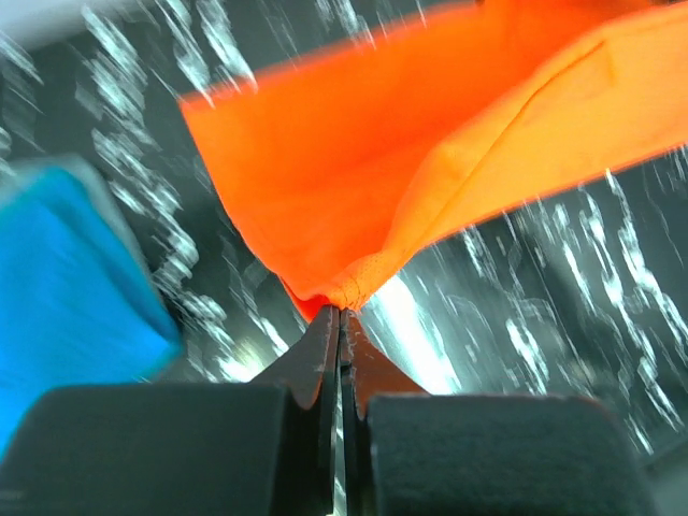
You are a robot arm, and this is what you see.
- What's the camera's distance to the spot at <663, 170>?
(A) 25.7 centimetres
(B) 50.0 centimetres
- B
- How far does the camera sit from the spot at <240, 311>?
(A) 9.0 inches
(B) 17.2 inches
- B
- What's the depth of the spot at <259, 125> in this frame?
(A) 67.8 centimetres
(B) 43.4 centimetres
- B
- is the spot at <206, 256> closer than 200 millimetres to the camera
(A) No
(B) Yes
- A
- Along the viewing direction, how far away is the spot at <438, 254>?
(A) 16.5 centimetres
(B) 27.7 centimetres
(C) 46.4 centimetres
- C
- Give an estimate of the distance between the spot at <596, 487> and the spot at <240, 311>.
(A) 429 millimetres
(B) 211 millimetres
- A
